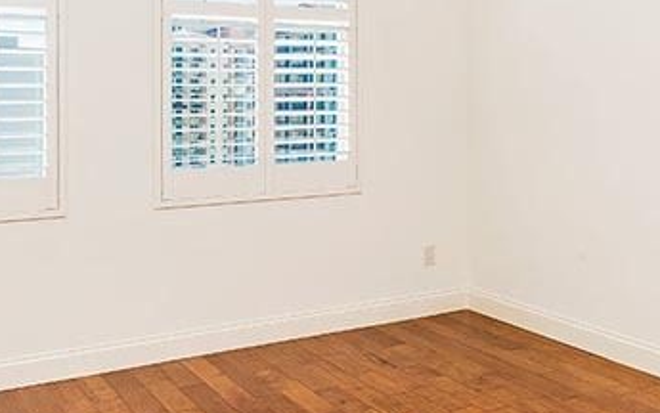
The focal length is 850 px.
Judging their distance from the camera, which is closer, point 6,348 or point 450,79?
point 6,348

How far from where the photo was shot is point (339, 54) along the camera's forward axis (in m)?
4.23

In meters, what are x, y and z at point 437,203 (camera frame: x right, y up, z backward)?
(0.59, 0.02, -4.65)

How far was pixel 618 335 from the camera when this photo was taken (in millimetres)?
3854

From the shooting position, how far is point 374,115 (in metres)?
4.36

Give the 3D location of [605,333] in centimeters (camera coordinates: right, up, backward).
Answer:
(126, -58, -392)

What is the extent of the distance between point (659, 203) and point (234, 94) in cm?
193

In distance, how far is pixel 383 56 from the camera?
14.3 ft

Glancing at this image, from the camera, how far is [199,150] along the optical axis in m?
3.87

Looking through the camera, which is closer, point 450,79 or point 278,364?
point 278,364

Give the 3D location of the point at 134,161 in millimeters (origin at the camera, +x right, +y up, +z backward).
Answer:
(-862, 199, -3724)

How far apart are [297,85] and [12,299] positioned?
1621 millimetres

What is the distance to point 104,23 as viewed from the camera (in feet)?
11.8

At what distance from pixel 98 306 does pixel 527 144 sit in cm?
224

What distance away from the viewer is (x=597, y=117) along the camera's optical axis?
3.90 metres

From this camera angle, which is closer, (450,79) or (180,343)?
(180,343)

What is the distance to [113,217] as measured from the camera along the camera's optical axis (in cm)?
370

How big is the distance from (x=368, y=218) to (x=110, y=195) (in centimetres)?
137

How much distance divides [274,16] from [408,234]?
1.38 m

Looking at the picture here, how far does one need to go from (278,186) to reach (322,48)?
722 mm

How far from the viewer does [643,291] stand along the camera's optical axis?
147 inches
